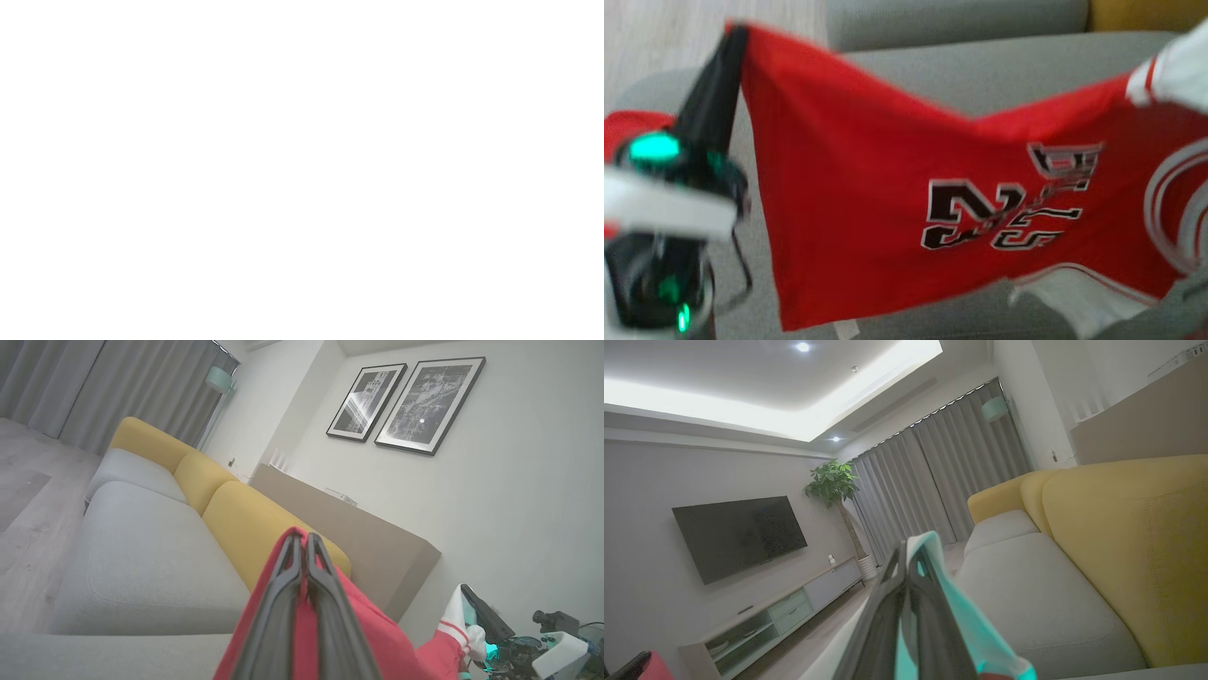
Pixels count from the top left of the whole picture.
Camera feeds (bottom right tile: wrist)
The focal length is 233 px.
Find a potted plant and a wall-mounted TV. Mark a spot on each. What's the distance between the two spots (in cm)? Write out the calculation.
Potted plant: at (830, 481), depth ~ 356.4 cm
Wall-mounted TV: at (740, 535), depth ~ 241.7 cm
Offset in the image plane ~ 98.6 cm
Depth offset = 356.4 - 241.7 = 114.7 cm
Straight-line distance = sqrt(offset in the image plane**2 + depth offset**2) = sqrt(98.6**2 + 114.7**2) = 151.3 cm
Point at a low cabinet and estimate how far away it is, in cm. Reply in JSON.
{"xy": [792, 614], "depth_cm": 232.5}
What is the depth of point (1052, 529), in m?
1.38
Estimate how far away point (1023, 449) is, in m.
3.40
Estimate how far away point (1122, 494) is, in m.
0.53
